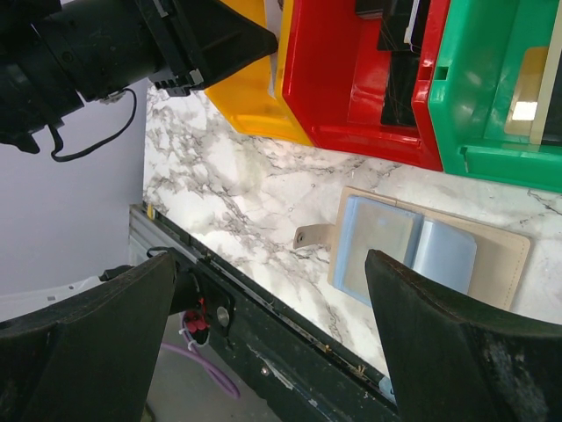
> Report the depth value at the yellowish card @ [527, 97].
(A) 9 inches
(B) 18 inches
(A) 9 inches
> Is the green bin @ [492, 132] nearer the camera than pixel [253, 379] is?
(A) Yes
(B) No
(A) Yes
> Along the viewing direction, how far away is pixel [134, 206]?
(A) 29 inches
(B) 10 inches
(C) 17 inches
(A) 29 inches
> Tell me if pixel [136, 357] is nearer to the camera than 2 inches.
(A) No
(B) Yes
(A) No
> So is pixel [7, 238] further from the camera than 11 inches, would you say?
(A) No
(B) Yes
(B) Yes
